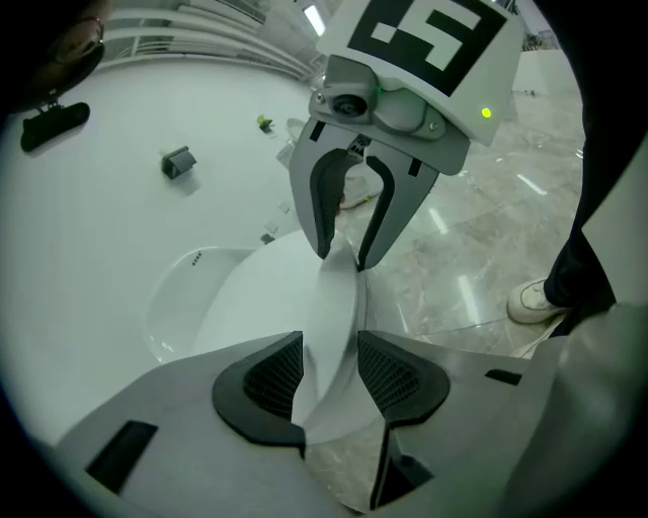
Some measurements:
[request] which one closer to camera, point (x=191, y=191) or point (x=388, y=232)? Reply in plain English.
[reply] Looking at point (x=191, y=191) and point (x=388, y=232), what sits nearer the lens is point (x=388, y=232).
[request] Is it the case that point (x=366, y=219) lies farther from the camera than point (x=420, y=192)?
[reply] Yes.
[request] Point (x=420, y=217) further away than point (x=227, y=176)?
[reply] No.
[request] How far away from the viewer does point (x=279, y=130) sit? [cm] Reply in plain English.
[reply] Measured from the camera, point (x=279, y=130) is 153.4 centimeters away.
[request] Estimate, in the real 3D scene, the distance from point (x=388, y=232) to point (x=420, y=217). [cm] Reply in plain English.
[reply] The distance separating point (x=388, y=232) and point (x=420, y=217) is roughly 75.1 centimeters.
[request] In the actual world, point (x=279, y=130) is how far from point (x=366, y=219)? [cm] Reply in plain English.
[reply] A string stretched from point (x=279, y=130) to point (x=366, y=219) would measure 166.5 centimeters.
